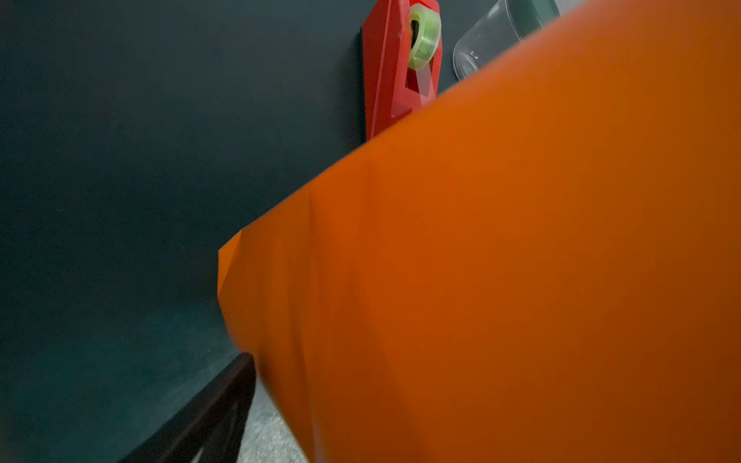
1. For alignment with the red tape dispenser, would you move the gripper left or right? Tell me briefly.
Right, no doubt.
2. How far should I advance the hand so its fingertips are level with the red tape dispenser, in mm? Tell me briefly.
About 214 millimeters along the axis.
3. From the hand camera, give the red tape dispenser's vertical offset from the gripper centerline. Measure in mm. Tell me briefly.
Just 115 millimeters up.
